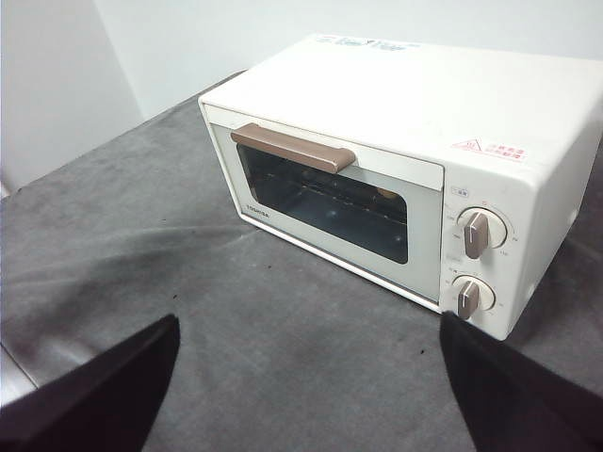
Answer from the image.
Input: Along the gripper's pointing direction, how far is the fingertip plane from the handle at (323, 157)? Give it in centimetres.
Output: ~26 centimetres
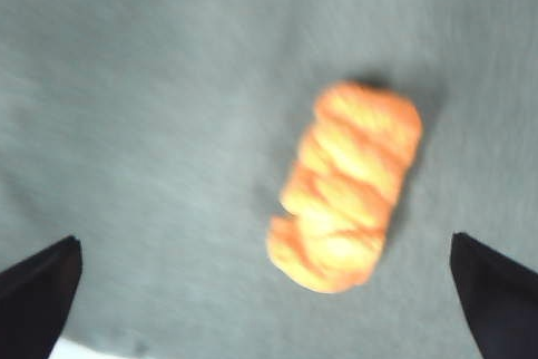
Input: Along the gripper's pointing direction, how far is the fingertip plane from the golden-orange bread at (356, 154)? Give it in centimetres.
Output: ~12 centimetres
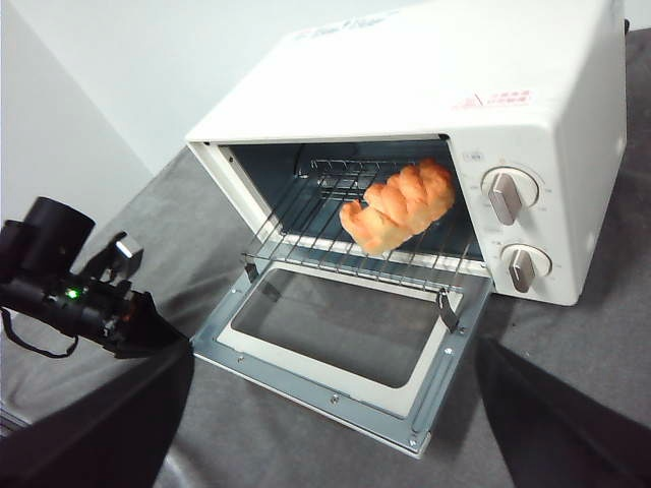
Input: Along the gripper's pointing direction, how far is the fingertip plane from the oven? Give it in centimetres.
Output: ~30 centimetres
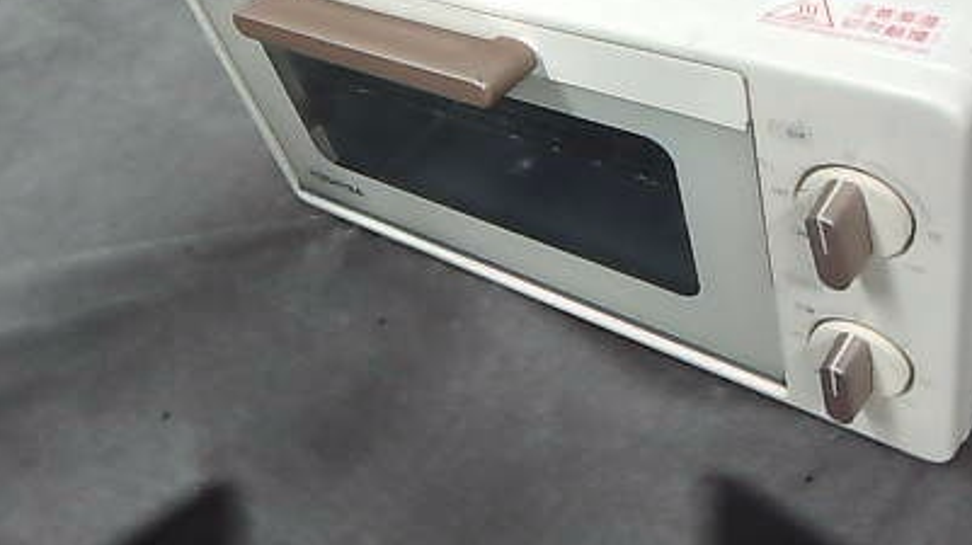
Input: Along the gripper's pointing direction, how far is the fingertip plane from the handle at (442, 61)? Give it in centimetres.
Output: ~28 centimetres
